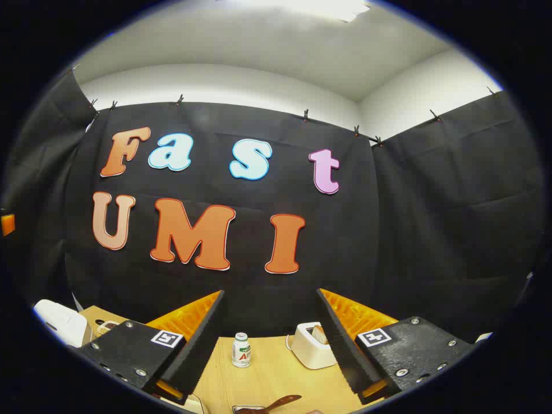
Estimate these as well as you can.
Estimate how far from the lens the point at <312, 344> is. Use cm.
Somewhere near 41.9 centimetres.
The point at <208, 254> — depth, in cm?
Estimated at 73.7 centimetres.
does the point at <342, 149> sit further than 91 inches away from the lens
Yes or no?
No.
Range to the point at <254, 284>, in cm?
Looks like 76.6 centimetres.
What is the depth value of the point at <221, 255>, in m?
I'd say 0.752 metres.
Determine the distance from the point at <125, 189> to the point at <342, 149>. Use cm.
About 127.7 centimetres.
